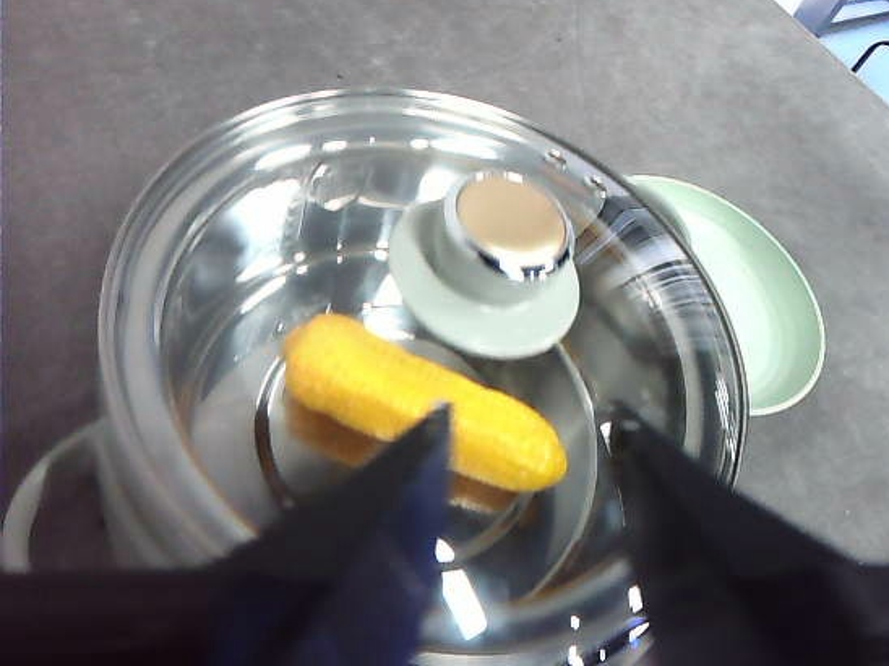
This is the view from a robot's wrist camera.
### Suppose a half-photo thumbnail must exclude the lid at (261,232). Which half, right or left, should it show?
right

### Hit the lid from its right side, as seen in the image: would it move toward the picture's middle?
no

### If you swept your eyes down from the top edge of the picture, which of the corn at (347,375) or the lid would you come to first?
the lid

